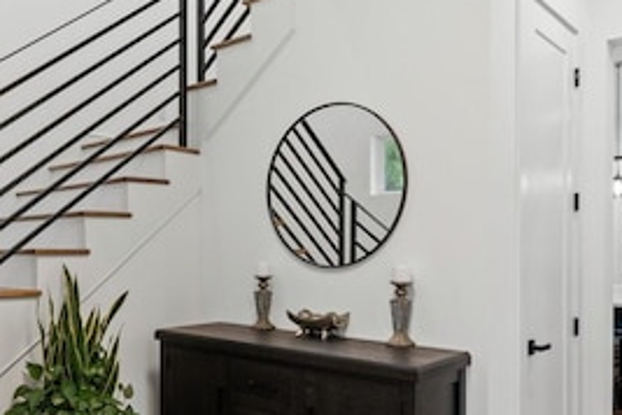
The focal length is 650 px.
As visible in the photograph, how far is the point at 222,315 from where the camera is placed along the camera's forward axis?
3385mm

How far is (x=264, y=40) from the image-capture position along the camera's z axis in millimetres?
3386

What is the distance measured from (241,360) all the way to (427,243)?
916mm

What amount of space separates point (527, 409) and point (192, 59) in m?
3.17

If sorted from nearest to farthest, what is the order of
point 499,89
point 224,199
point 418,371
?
point 418,371 < point 499,89 < point 224,199

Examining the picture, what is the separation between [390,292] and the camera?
9.24ft

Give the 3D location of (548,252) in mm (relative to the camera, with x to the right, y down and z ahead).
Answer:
(1047, 216, 3101)

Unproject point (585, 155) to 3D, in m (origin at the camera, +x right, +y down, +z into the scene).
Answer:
(1.39, -0.26, 3.62)

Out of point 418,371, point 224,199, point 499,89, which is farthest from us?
point 224,199

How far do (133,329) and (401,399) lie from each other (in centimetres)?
145

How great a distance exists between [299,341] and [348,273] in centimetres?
39

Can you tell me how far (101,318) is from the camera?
9.62 ft

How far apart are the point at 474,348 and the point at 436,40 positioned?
1.22m

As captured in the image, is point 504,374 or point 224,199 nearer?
point 504,374

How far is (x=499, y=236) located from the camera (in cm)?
260

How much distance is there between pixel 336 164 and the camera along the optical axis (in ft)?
9.94

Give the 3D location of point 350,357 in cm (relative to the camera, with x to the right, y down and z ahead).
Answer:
(13, 56, 240)

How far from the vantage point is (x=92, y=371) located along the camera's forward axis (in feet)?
8.20

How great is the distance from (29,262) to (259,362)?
115 centimetres

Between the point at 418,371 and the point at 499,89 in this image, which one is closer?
the point at 418,371

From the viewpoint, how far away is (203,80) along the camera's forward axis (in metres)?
3.91

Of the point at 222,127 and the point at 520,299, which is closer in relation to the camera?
the point at 520,299

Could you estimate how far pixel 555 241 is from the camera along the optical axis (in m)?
3.19
